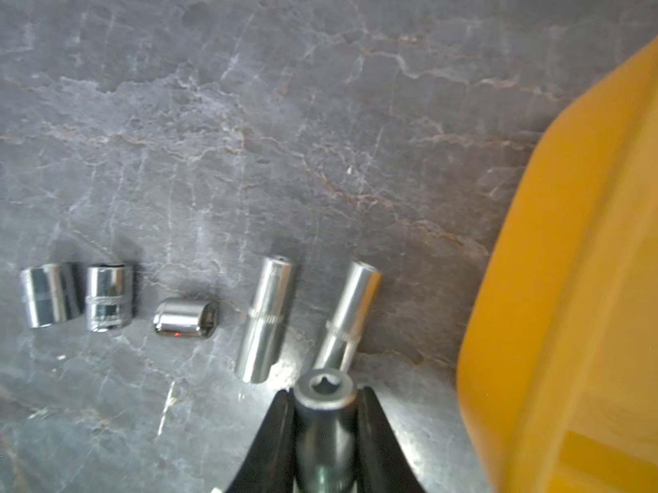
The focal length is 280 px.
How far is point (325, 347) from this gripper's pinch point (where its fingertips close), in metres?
0.019

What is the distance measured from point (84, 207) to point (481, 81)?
0.185m

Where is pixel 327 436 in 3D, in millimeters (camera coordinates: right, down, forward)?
(-1, 49, 76)

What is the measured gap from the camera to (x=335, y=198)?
0.386 feet

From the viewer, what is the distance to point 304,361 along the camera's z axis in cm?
12.1

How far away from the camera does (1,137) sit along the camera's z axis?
0.441 ft

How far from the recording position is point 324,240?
119mm

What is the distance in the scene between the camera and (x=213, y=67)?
12.2 centimetres

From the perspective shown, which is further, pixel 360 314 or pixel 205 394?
pixel 205 394

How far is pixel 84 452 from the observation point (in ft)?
0.441

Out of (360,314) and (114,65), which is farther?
(114,65)

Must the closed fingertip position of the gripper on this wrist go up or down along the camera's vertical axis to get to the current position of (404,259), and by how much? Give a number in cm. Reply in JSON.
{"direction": "up", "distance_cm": 4.6}

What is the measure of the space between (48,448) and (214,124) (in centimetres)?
17.2

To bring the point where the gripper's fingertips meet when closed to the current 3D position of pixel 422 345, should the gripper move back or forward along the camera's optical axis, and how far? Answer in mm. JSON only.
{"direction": "forward", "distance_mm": 20}

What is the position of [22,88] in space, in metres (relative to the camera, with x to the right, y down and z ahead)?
(-0.151, -0.072, 0.132)

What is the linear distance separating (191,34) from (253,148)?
0.056 metres

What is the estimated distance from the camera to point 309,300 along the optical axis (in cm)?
12.0

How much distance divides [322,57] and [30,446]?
22.8 centimetres

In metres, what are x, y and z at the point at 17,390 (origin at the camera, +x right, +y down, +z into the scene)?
(-0.160, 0.069, 0.138)

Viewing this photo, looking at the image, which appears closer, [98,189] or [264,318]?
[264,318]

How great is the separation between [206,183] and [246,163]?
2.1 centimetres

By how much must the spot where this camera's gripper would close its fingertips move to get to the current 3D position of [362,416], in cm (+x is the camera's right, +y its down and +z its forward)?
(1.1, -0.5, -1.7)

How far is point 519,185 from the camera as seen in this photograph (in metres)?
0.110

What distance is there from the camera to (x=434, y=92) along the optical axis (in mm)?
112

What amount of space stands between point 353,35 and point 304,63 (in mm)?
23
